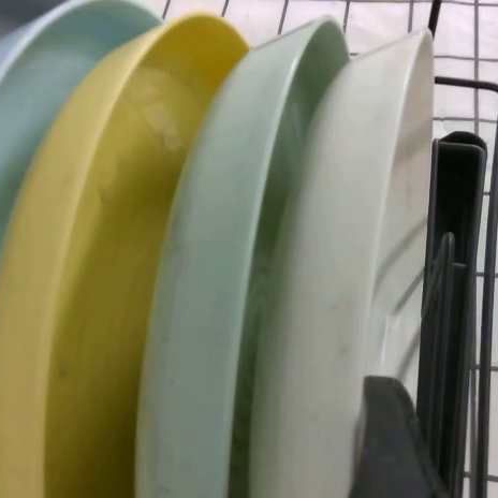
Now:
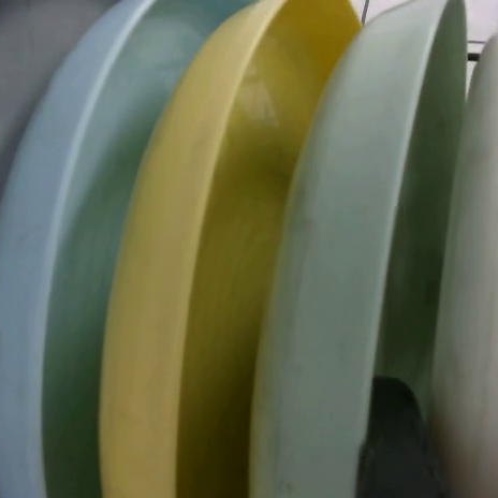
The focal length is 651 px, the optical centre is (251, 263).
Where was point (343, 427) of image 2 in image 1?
[202, 428]
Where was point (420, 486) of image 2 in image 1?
on the gripper
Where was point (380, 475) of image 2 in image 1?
on the gripper
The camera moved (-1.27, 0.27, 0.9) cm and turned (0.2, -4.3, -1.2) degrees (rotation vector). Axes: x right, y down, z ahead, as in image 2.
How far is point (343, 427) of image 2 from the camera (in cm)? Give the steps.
Match in image 1: (202, 428)
Lens distortion: small
With the camera's turn undone = (202, 428) rotated by (-0.2, 4.3, 1.2) degrees = (247, 429)
Shift in x = 247 - 343 = -96 px
Pixels from centre = 247 - 251 = -4 px
Depth = (focal length × move right - pixels from centre × move ahead) / shift = (651 × (-1.27) - (-4) × 0.9) / (-96) = (-826.77 - (-3.6)) / (-96) = -823.17 / (-96) = 8.6 cm
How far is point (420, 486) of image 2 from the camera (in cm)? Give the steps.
Match in image 1: it moves with the camera, so can't triangulate
Estimated depth ≈ 7.8 cm
